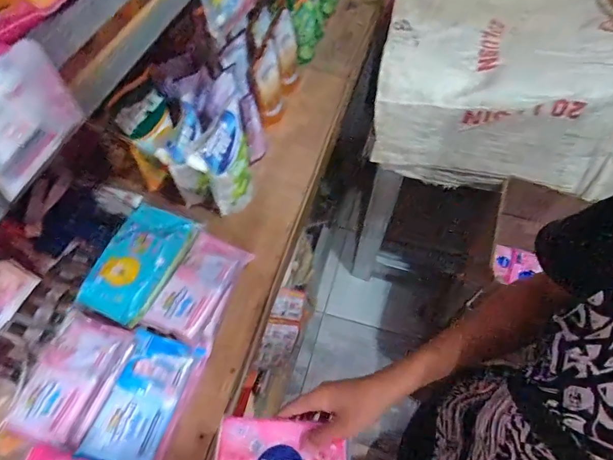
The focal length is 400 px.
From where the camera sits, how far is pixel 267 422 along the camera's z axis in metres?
0.500

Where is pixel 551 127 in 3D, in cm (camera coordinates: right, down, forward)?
(50.7, -21.2, 81.9)

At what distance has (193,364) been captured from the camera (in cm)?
60.4

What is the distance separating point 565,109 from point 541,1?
394 mm

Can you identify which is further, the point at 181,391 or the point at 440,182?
the point at 440,182

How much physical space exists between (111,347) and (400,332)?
110.5cm

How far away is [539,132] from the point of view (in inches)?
32.71

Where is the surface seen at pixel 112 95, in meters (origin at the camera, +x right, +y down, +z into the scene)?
(-0.343, -0.238, 0.717)

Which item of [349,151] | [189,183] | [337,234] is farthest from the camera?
[337,234]

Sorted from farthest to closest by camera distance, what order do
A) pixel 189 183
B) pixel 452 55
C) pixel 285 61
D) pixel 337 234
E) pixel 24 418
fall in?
pixel 337 234 → pixel 285 61 → pixel 452 55 → pixel 189 183 → pixel 24 418

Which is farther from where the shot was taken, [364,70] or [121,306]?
[364,70]

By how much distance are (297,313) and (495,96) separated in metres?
0.761

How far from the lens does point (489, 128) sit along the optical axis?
84.4 centimetres

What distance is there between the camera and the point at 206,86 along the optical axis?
85.2 cm

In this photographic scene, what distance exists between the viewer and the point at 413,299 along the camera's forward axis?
4.819ft

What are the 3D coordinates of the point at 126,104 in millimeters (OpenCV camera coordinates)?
(-329, -230, 741)

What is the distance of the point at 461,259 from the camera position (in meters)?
1.255

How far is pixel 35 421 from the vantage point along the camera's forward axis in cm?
54.2

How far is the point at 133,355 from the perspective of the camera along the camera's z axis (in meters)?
0.601

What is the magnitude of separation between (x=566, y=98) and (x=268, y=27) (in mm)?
635

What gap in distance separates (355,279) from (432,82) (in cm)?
82.6

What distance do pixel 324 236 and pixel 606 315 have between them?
118.0cm

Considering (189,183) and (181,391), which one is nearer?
(181,391)
